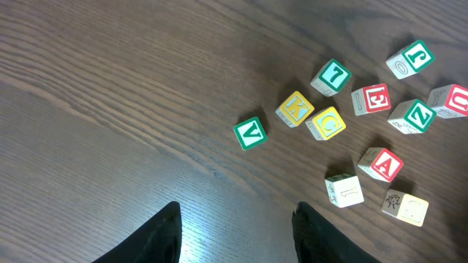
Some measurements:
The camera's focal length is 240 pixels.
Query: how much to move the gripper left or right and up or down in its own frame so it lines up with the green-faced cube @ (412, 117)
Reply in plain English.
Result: Aligning the claw with the green-faced cube @ (412, 117) in the end effector's frame takes 204 millimetres to the right and 32 millimetres down.
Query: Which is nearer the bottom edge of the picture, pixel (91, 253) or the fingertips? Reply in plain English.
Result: Pixel (91, 253) is closer to the bottom edge than the fingertips.
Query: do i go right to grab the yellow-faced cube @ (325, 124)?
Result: yes
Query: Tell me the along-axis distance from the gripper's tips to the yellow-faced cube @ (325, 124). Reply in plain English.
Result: Roughly 176 millimetres.
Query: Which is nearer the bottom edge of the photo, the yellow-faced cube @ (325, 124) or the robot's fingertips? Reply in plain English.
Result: The robot's fingertips are closer to the bottom edge than the yellow-faced cube @ (325, 124).
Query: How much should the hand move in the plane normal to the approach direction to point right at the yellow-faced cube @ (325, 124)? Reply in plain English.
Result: The gripper should go 103 millimetres to the right and 39 millimetres down.
